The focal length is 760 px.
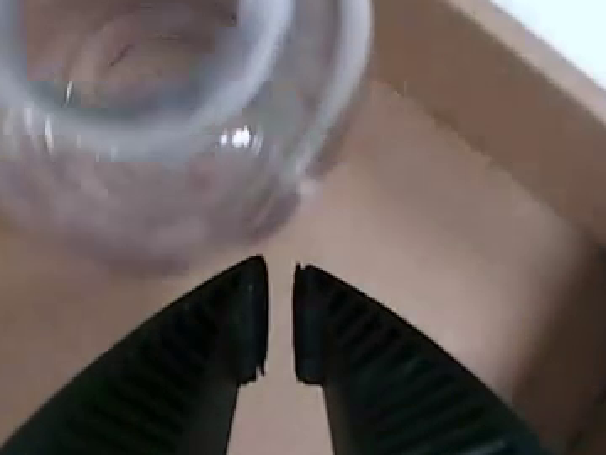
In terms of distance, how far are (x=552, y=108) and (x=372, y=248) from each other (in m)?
0.053

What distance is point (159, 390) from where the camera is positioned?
105 mm

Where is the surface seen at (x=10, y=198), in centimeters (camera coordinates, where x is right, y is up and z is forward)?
(-5.7, 0.6, 15.3)

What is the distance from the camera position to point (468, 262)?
6.49 inches

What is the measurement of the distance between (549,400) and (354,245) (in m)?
0.056

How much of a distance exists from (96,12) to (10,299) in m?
0.059

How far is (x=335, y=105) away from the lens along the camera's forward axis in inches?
6.20

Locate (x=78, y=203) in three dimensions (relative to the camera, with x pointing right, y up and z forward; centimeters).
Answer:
(-4.5, 0.5, 15.4)

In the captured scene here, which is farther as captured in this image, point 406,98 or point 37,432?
point 406,98

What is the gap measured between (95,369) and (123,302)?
5.0 centimetres

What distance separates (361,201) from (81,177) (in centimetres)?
5.7

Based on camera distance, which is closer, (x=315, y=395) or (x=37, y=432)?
(x=37, y=432)

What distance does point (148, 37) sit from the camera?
0.155 meters

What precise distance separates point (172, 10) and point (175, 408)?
0.085 metres

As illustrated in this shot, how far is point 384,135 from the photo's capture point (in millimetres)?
162

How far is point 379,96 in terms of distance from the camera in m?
0.161

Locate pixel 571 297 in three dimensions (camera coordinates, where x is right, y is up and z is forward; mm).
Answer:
(60, -16, 167)

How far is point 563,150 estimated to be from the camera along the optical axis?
5.27 inches

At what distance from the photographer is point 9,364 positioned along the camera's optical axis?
155 millimetres

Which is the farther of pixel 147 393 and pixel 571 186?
pixel 571 186

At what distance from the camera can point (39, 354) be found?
15.5 cm
